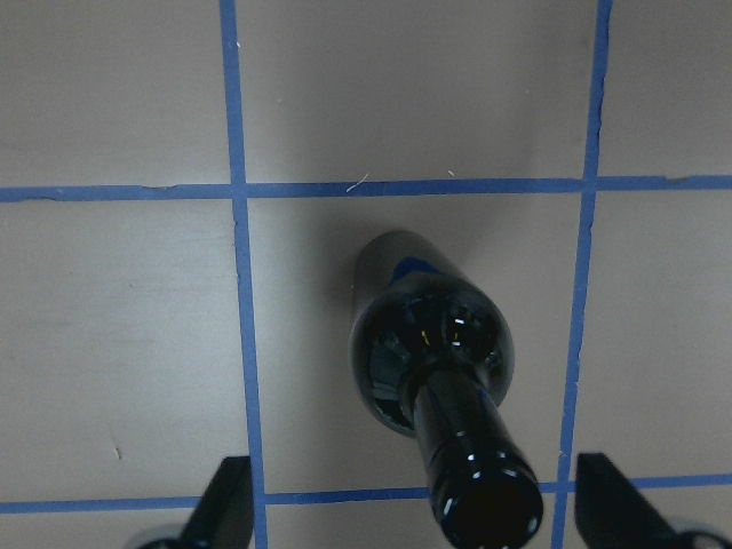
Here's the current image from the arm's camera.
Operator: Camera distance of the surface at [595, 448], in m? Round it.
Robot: 0.41 m
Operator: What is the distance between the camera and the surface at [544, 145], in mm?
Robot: 357 mm
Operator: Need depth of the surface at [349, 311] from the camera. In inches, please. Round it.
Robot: 15 in
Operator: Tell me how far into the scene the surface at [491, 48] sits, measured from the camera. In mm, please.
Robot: 342 mm
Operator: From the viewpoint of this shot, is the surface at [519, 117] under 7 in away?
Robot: nope
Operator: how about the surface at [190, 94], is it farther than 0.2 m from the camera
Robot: yep
